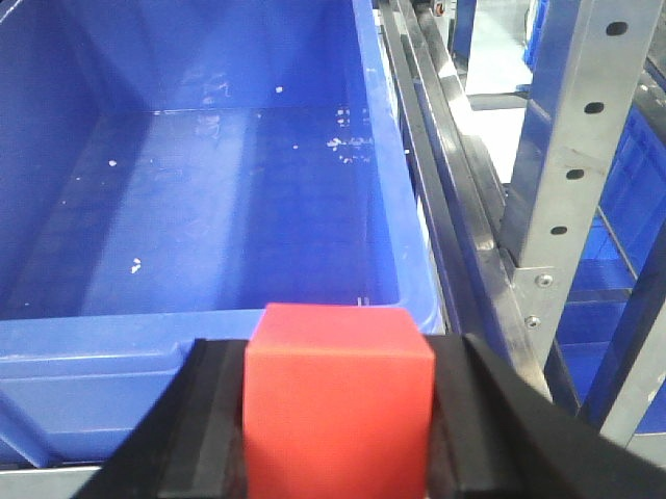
Of the surface at column 412, row 245 and the red block at column 339, row 405, the camera is closer to the red block at column 339, row 405.
Comparing how far the surface at column 171, row 114 and the surface at column 334, row 220 are from the camera, the farther is the surface at column 171, row 114.
The depth of the surface at column 343, row 38 is 59 cm.
The surface at column 507, row 220 is at a depth of 44 cm.
The surface at column 334, row 220 lies at a distance from the red block at column 339, row 405 of about 43 cm.
The estimated depth of the surface at column 84, row 222 from the camera is 52 cm.
